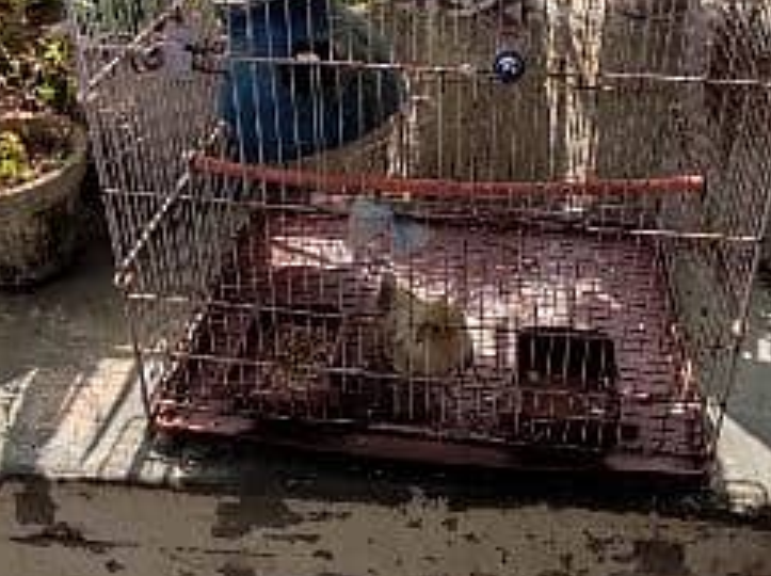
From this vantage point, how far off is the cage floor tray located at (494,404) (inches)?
38.7

